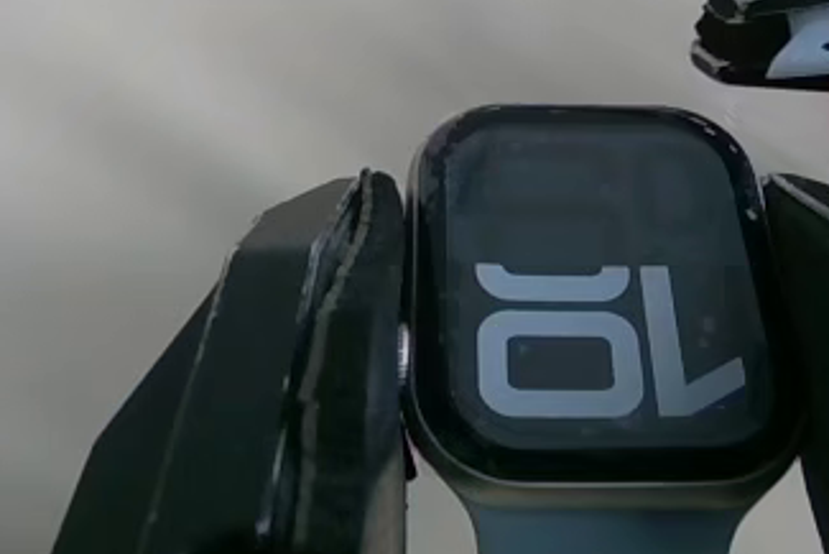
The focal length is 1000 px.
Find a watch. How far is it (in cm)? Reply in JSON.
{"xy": [598, 391], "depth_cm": 8.1}
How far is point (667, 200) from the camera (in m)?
0.095
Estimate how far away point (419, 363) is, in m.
0.083
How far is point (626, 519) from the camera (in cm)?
8.1
